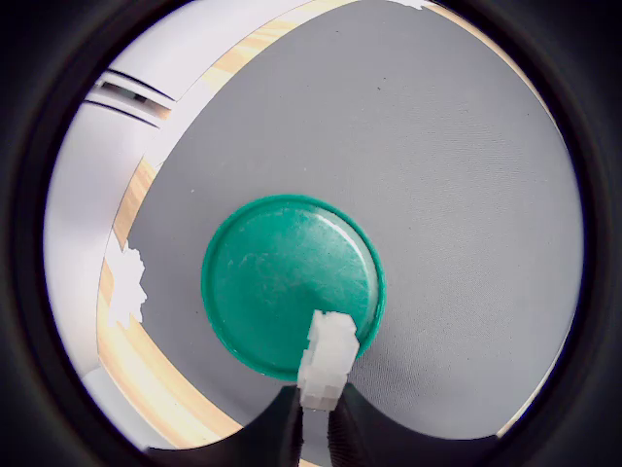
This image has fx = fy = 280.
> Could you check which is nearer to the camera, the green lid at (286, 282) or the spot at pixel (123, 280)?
The green lid at (286, 282)
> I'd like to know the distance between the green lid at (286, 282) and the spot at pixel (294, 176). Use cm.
4.8 cm
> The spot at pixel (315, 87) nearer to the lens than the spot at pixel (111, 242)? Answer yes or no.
Yes
